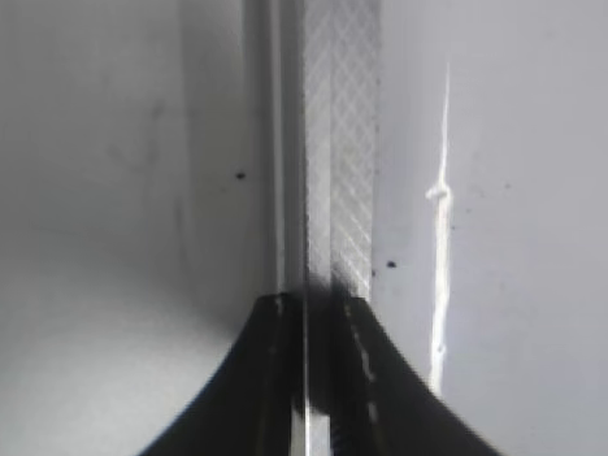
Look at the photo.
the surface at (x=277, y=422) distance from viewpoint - 8.4 centimetres
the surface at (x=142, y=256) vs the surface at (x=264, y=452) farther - the surface at (x=142, y=256)
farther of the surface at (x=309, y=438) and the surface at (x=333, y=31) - the surface at (x=309, y=438)
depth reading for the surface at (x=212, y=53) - 10.3 centimetres
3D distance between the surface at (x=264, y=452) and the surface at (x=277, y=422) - 1.0 centimetres
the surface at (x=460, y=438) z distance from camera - 7.7 centimetres
